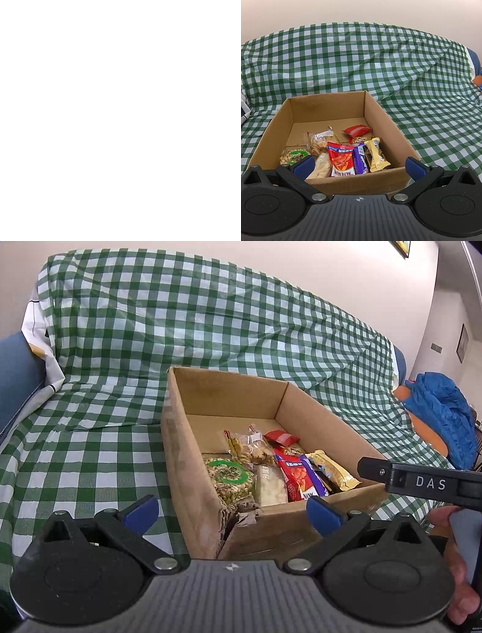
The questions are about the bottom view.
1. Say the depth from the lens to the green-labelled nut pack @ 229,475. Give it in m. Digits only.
0.299
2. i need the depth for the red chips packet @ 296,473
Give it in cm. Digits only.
33.8
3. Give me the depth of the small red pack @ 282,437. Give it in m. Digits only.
0.446
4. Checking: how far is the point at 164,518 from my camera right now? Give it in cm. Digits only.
27.7
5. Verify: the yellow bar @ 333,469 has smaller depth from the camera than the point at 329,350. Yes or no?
yes
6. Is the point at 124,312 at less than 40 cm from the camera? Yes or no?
no
